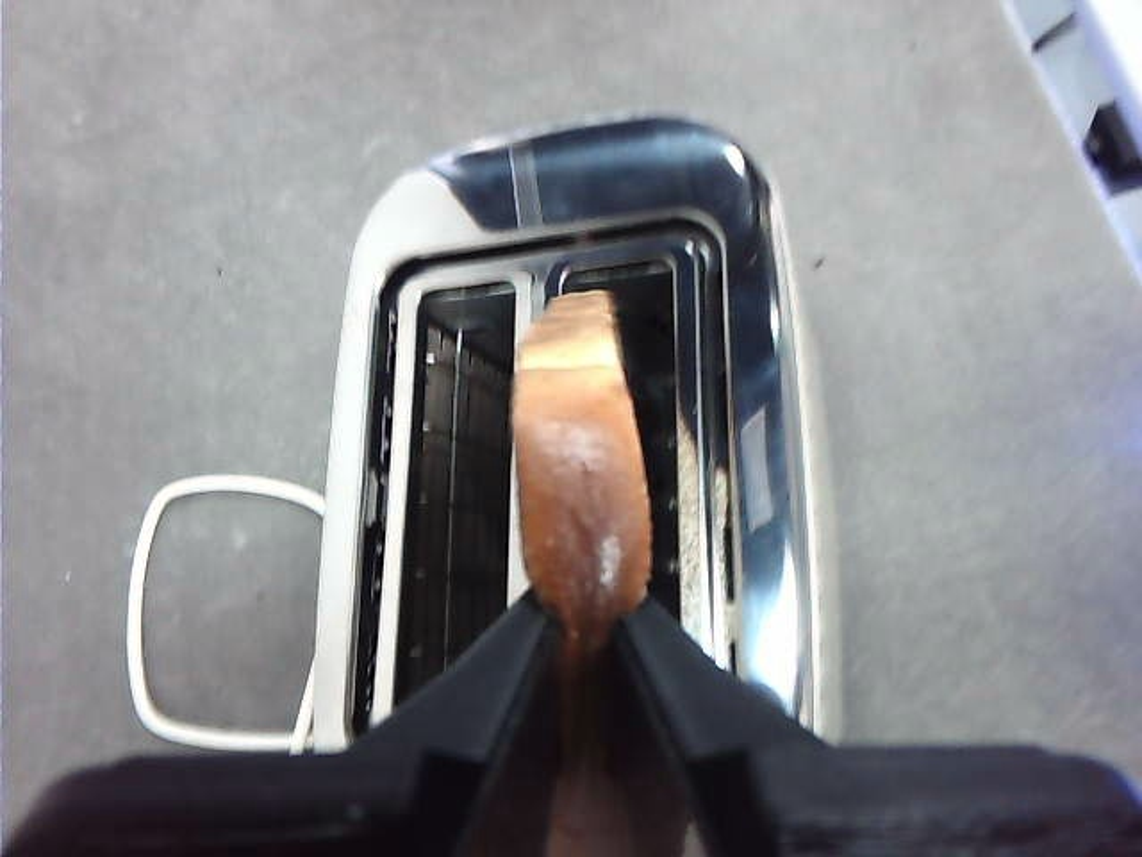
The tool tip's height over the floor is 0.280 metres.
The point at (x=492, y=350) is 0.151 metres above the floor.
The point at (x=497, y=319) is 0.164 metres above the floor.
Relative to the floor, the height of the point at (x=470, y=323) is 0.163 metres.
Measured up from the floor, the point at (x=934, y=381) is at 0.000 metres.
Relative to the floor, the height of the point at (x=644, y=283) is 0.179 metres.
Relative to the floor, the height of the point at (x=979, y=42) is 0.000 metres.
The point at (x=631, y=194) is 0.184 metres above the floor.
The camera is 0.407 metres above the floor.
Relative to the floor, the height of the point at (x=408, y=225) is 0.183 metres.
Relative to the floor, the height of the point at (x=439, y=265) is 0.178 metres.
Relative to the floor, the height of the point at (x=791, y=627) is 0.186 metres.
